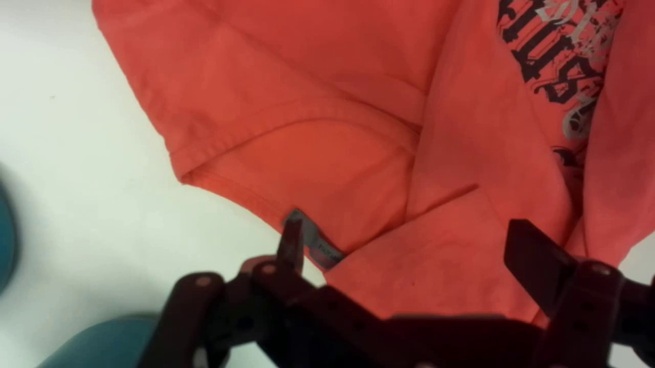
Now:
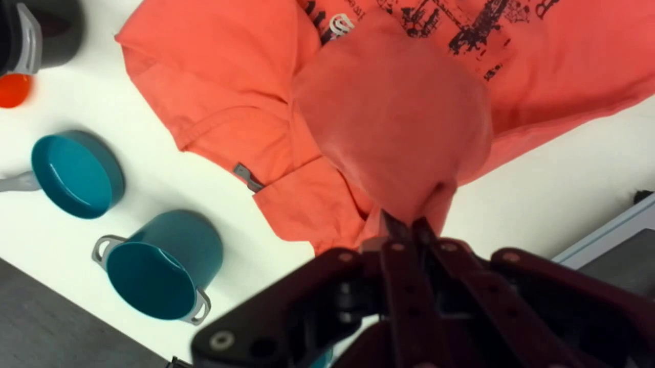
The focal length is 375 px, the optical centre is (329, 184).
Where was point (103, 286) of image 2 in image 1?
out of view
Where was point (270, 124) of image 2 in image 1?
[373, 133]
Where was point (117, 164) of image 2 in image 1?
[12, 218]
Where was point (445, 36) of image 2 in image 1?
out of view
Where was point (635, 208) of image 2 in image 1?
out of view
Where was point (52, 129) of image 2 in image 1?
out of view
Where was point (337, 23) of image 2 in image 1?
out of view
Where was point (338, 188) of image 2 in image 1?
[495, 251]
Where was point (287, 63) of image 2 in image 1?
[436, 13]
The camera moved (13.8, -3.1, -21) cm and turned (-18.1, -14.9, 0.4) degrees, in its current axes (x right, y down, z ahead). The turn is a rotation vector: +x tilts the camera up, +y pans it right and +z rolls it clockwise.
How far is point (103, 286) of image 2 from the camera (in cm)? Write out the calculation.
In image 1: out of view, so can't triangulate
Estimated depth ≈ 58.6 cm
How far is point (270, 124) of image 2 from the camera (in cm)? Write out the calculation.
In image 1: (373, 133)
Lens distortion: small
Without the rotation = (373, 133) rotated by (18.1, 14.9, -0.4) degrees = (488, -8)
Shift in x = 488 − 270 = 218 px
Pixels from centre = 488 − 329 = 159 px
Depth = (focal length × move right − pixels from centre × move ahead) ÷ shift = (375 × 13.8 − 159 × (-21)) ÷ 218 = (5175 − (-3339)) ÷ 218 = 8514 ÷ 218 = 39.1 cm
